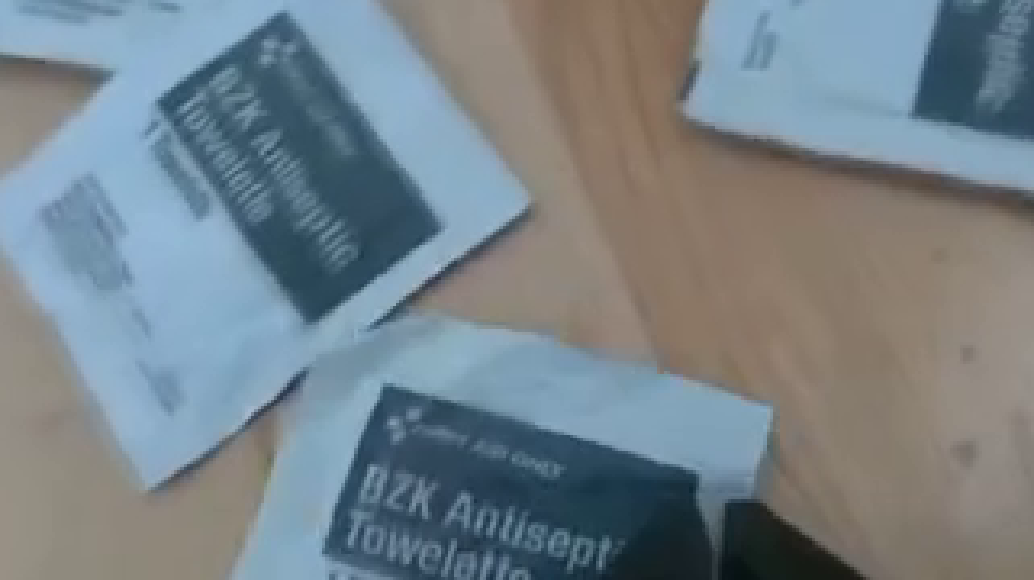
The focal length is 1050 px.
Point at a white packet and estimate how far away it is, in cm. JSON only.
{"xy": [272, 182], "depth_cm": 12.6}
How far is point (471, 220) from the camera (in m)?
0.122
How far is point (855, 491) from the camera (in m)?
0.109
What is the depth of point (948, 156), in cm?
11.3
